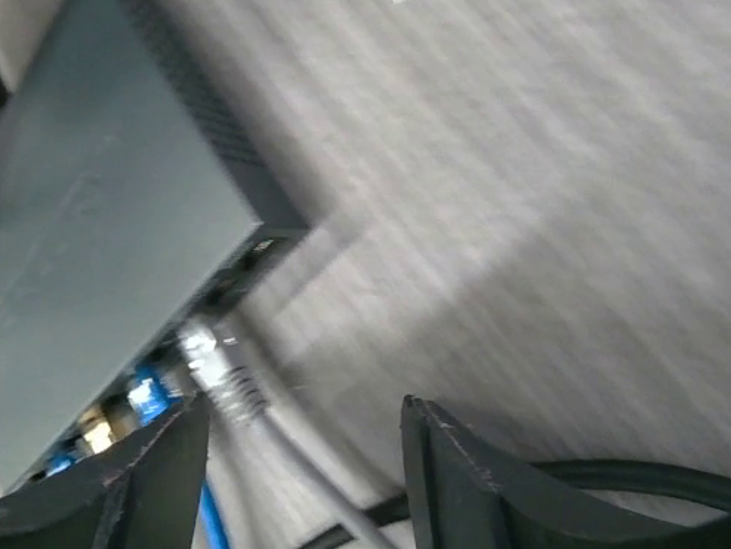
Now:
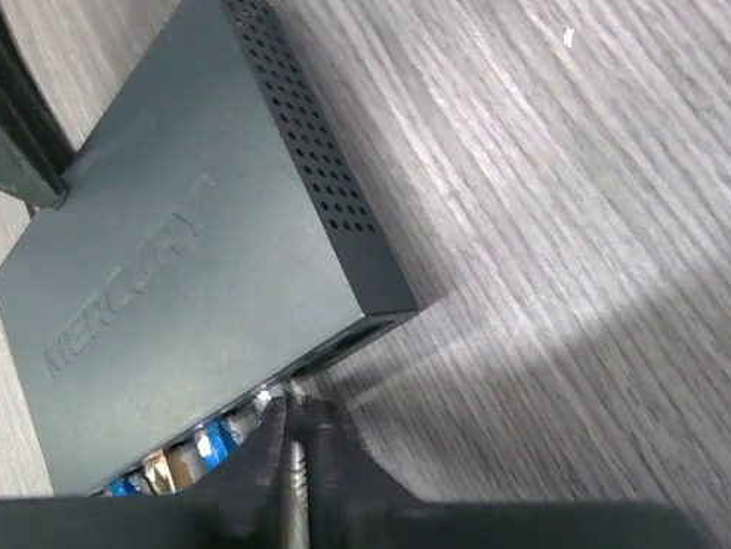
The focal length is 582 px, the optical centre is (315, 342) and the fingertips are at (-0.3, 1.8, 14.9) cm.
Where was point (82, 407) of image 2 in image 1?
[14, 385]
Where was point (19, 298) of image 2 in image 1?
out of view
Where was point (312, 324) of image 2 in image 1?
[217, 243]
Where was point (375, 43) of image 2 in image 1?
[249, 21]
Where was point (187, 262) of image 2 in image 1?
[100, 219]
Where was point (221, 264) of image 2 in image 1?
[131, 211]
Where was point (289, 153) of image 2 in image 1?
[179, 102]
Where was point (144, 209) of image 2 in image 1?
[55, 180]
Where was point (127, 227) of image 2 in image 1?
[42, 200]
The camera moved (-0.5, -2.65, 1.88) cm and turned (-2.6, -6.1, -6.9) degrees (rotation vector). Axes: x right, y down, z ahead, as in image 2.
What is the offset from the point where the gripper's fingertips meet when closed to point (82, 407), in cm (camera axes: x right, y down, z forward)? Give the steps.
In image 1: (14, 385)
Lens distortion: small
Without the rotation = (14, 385) rotated by (2.6, 6.1, 6.9) degrees = (88, 326)
Disparity in y = 326 - 407 = -81 px
Pixels from centre = 326 - 342 = -16 px
Depth = (focal length * move down - pixels from centre * move ahead) / disparity = (582 * (-2.65) - (-16) * 1.88) / (-81) = (-1542.3 - (-30.08)) / (-81) = -1512.22 / (-81) = 18.7 cm
Right of the camera = (x - centre x) * depth / focal length = (82 - 315) * 18.7 / 582 = -7.5 cm
Down from the camera = (y - centre y) * depth / focal length = (407 - 342) * 18.7 / 582 = 2.1 cm
Offset = (right, down, depth) - fingertips = (-7.5, 2.1, 18.7) - (-0.3, 1.8, 14.9) = (-7.2, 0.3, 3.8) cm
Between the fingers? no
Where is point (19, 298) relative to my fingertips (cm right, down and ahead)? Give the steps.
In image 1: out of view, so can't triangulate
Depth ~ 21.8 cm
Right of the camera = (x - centre x) * depth / focal length = (19 - 315) * 21.8 / 582 = -11.1 cm
Down from the camera = (y - centre y) * depth / focal length = (298 - 342) * 21.8 / 582 = -1.6 cm
Offset = (right, down, depth) - fingertips = (-11.1, -1.6, 21.8) - (-0.3, 1.8, 14.9) = (-10.8, -3.4, 6.9) cm
Between the fingers? no
